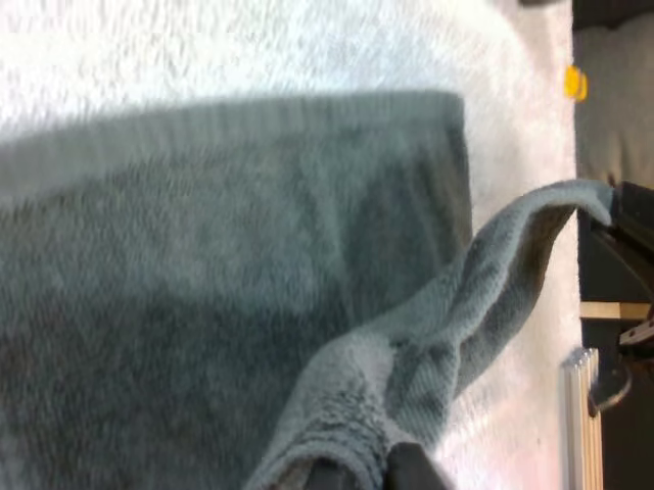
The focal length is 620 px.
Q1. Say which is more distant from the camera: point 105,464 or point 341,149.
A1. Point 341,149.

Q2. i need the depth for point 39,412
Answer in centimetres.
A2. It's about 13.5 cm away.

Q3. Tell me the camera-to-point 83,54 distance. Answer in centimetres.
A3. Roughly 14.2 cm.

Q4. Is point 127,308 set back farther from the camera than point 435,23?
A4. nope

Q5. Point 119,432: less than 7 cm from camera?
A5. nope

